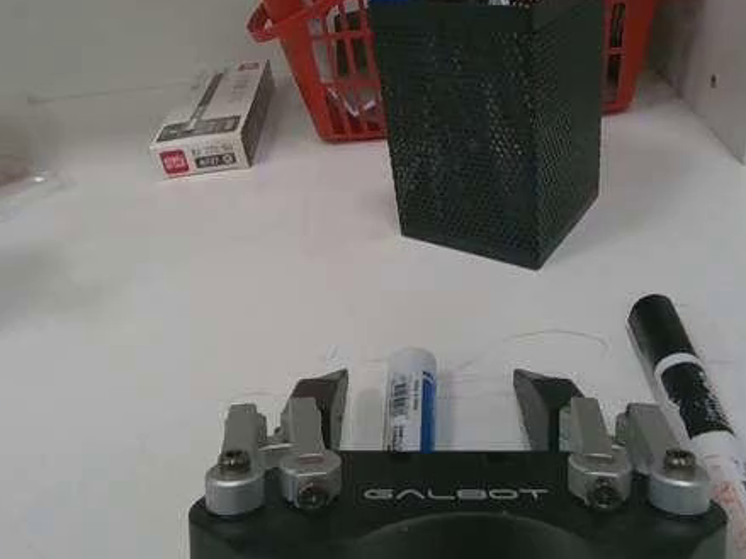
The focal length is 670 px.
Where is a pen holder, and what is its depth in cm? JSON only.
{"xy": [488, 87], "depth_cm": 24.3}
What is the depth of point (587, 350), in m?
0.237
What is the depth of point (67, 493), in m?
0.210
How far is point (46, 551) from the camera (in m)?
0.193
